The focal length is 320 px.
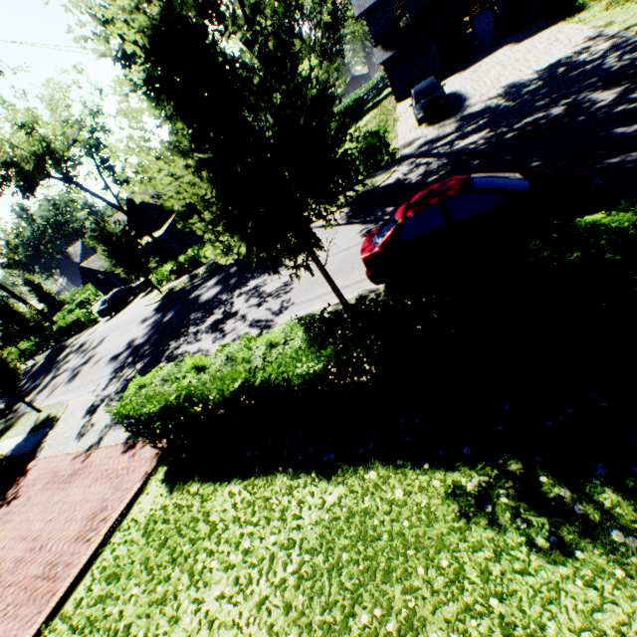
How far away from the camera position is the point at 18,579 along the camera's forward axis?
265 inches

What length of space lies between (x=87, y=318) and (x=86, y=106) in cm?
1860

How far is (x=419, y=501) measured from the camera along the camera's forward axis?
12.6 feet

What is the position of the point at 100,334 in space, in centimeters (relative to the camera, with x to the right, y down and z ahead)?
(-1792, 135, 2612)

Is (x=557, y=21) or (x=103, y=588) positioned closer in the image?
(x=103, y=588)

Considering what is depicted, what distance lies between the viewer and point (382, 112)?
28781 mm

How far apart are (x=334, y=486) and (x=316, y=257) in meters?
4.49

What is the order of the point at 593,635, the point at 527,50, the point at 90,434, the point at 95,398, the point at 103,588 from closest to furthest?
the point at 593,635, the point at 103,588, the point at 90,434, the point at 95,398, the point at 527,50

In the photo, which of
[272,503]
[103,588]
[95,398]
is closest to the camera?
[272,503]

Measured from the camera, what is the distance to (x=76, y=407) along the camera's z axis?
48.3 feet

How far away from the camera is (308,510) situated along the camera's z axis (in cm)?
459

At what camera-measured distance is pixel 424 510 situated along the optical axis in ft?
12.3

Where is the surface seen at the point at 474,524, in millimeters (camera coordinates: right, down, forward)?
(1661, 2192, 3396)

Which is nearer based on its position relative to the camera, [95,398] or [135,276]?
[95,398]

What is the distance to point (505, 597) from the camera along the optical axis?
2.82 meters

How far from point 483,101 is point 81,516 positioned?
77.2ft

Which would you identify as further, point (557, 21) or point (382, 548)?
point (557, 21)

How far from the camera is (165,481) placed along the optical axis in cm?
705

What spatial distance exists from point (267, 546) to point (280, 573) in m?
0.41

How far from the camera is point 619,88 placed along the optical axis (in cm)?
995

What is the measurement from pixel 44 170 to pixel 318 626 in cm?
2811

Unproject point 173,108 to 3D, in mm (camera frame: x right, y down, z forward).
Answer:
(-2266, -3279, 4984)

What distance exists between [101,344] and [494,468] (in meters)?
26.0
